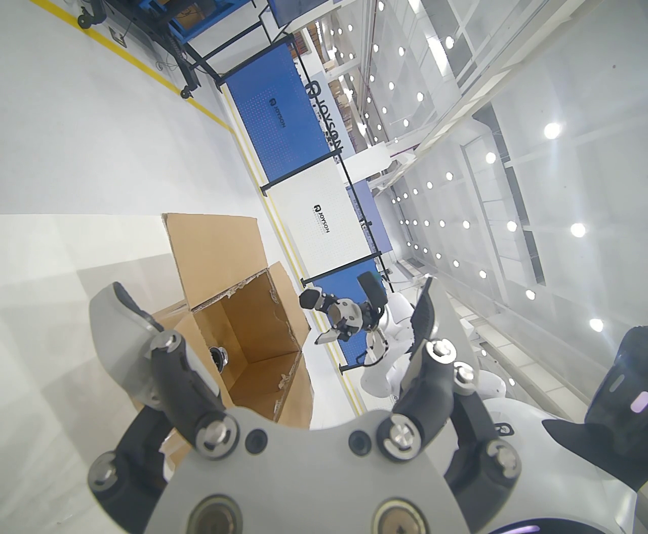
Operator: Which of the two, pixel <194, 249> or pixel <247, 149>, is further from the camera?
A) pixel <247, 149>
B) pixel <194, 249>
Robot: A) pixel <247, 149>
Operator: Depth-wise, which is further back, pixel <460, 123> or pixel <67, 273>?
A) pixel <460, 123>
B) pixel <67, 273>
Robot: A) pixel <460, 123>
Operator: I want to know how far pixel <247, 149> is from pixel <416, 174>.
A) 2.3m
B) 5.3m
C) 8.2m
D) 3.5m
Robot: B) 5.3m
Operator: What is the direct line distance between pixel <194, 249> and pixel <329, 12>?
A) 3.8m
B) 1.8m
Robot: A) 3.8m
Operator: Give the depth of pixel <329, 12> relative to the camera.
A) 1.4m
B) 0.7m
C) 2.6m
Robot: C) 2.6m
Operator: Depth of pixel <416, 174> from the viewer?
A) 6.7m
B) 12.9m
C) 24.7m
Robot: A) 6.7m
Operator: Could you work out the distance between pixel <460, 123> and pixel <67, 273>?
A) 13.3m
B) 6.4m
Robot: B) 6.4m
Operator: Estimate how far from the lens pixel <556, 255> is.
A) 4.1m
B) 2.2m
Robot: A) 4.1m
